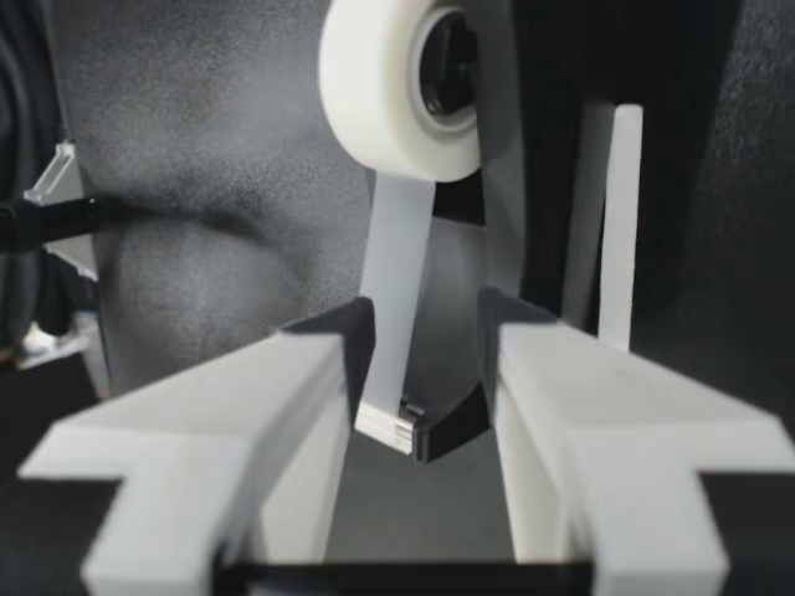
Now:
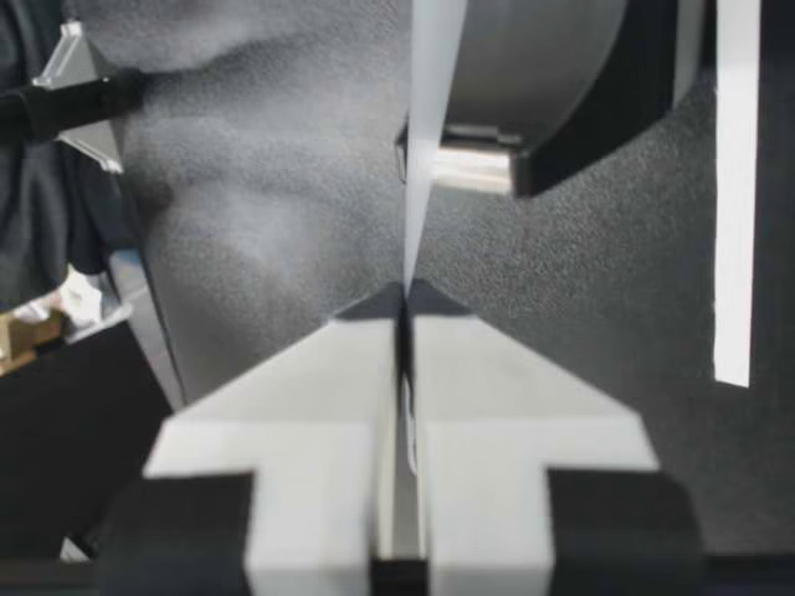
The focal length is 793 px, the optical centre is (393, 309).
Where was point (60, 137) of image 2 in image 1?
[43, 246]
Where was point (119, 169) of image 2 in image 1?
[93, 276]
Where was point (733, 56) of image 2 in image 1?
[606, 342]
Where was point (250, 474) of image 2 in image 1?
on the gripper
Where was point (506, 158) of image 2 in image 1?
[408, 432]
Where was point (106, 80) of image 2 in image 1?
[92, 201]
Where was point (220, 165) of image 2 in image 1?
[187, 299]
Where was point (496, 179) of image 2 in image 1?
[400, 444]
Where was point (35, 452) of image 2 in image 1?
out of view
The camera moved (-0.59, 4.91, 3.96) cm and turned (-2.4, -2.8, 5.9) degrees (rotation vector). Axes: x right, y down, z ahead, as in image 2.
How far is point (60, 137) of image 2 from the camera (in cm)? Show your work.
Same point in image 1: (43, 246)
Lens distortion: small
Without the rotation = (43, 246) rotated by (2.4, 2.8, -5.9) degrees = (81, 248)
Parallax in y = 248 - 137 = 111 px
Pixels from centre = 248 - 309 = -61 px
Depth = (focal length * move down - pixels from centre * move ahead) / parallax = (793 * 4.91 - (-61) * 3.96) / 111 = (3893.63 - (-241.56)) / 111 = 4135.19 / 111 = 37.3 cm
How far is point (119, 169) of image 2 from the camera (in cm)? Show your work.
Same point in image 1: (93, 276)
Lens distortion: small
Without the rotation = (93, 276) rotated by (2.4, 2.8, -5.9) degrees = (133, 272)
Parallax in y = 272 - 169 = 103 px
Pixels from centre = 272 - 309 = -37 px
Depth = (focal length * move down - pixels from centre * move ahead) / parallax = (793 * 4.91 - (-37) * 3.96) / 103 = (3893.63 - (-146.52)) / 103 = 4040.15 / 103 = 39.2 cm
